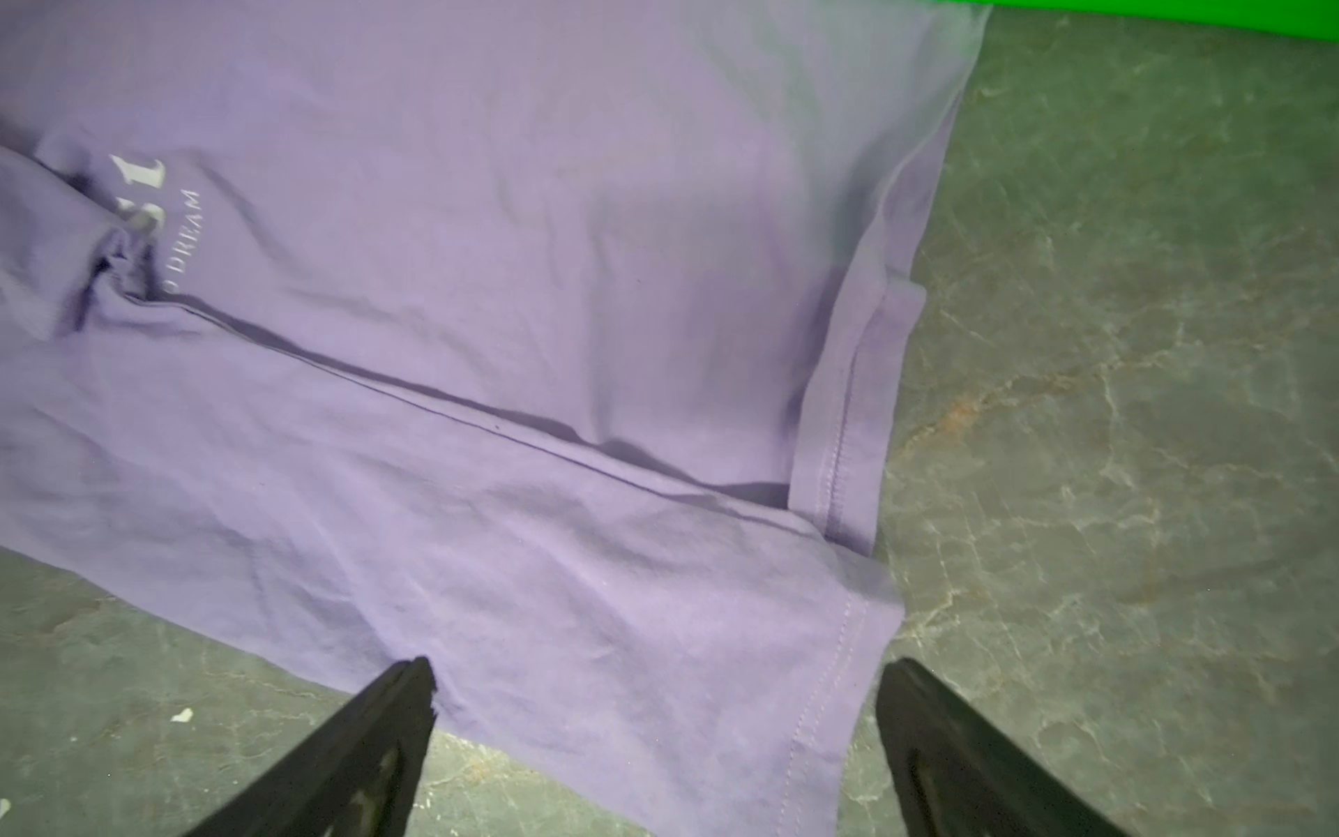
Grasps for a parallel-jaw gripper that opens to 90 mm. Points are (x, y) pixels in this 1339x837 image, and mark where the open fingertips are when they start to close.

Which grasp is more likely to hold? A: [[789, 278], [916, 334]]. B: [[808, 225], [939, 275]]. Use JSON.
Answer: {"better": "B", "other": "slips"}

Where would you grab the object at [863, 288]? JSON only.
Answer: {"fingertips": [[800, 262], [925, 243]]}

